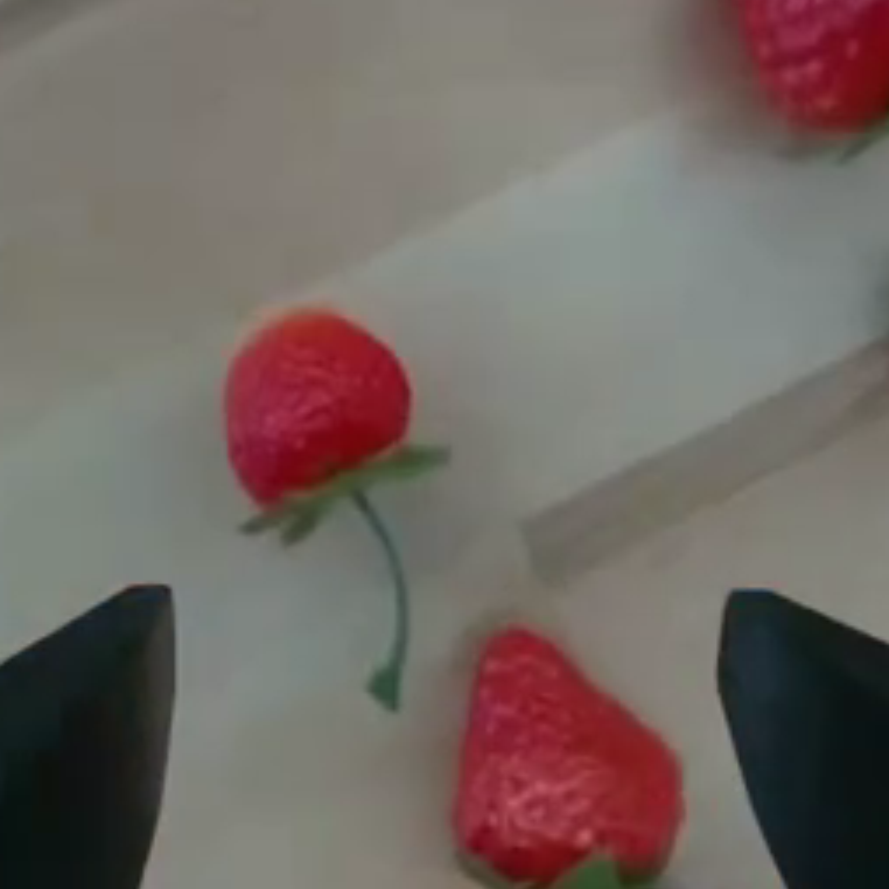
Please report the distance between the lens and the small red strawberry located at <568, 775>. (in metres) 0.144 m
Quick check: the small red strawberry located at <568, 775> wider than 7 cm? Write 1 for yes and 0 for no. 0
